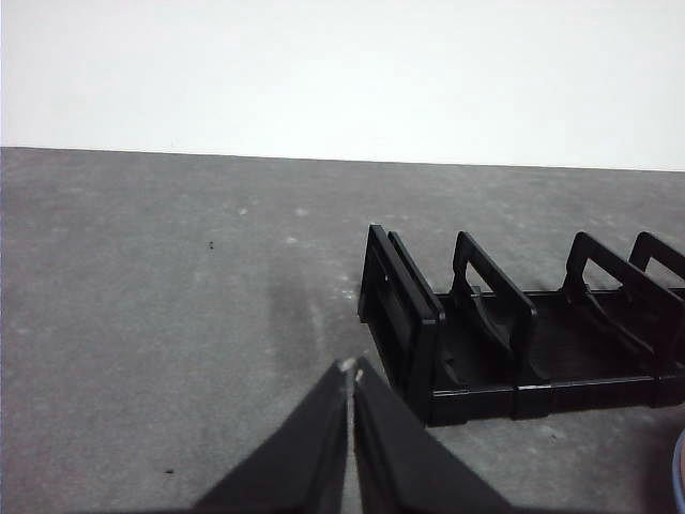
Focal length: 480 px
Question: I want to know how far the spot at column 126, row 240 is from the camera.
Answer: About 45.6 cm

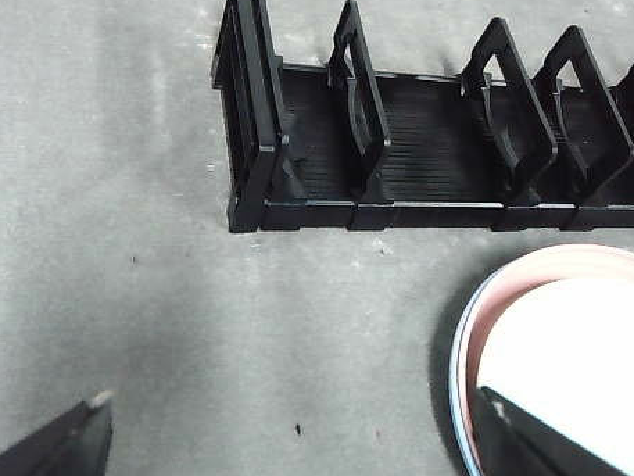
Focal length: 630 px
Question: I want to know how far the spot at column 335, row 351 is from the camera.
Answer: About 34.1 cm

